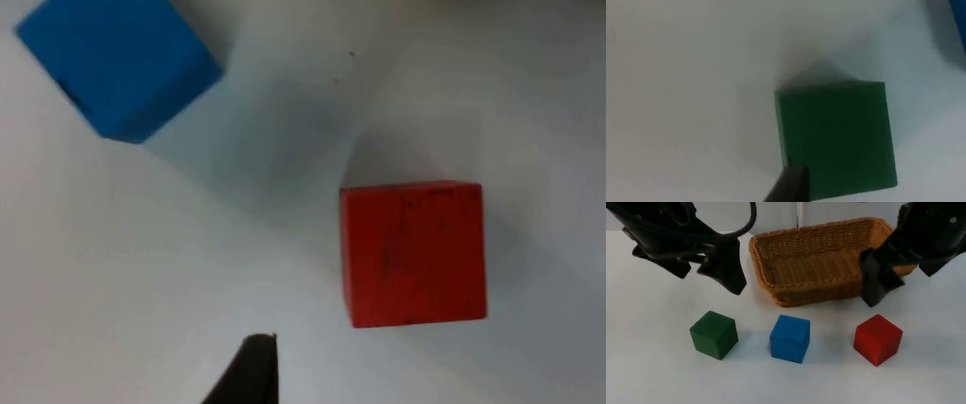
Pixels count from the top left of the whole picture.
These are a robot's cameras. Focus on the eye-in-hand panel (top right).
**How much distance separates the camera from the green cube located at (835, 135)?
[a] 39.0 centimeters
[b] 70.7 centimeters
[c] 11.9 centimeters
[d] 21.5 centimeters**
d

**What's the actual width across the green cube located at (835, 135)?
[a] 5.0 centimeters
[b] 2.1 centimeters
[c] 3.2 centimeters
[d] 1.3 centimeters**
a

